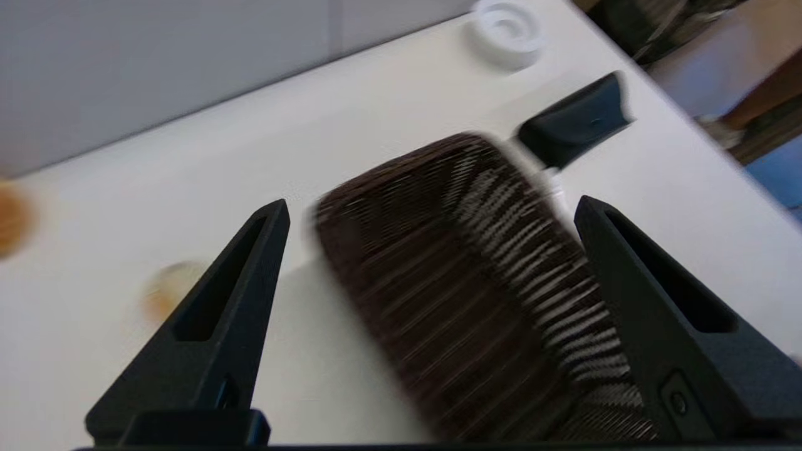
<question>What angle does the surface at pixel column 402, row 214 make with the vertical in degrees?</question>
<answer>10</answer>
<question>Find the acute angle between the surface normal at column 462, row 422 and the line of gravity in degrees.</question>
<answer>2</answer>
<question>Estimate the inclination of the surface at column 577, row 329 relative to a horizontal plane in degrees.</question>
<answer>73</answer>
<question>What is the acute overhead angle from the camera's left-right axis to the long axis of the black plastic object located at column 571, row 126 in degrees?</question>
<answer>35</answer>
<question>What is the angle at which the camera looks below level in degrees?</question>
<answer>63</answer>
